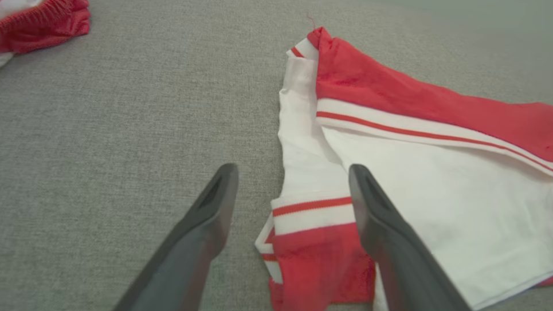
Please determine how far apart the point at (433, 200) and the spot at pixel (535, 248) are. 6.7 centimetres
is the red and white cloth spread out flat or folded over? It's folded over on itself.
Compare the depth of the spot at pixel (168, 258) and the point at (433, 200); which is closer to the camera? The spot at pixel (168, 258)
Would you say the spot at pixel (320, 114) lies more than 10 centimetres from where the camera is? Yes
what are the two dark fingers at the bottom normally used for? gripping and picking things up
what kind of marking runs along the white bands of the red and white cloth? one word stripe
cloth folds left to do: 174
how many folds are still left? 174 folds
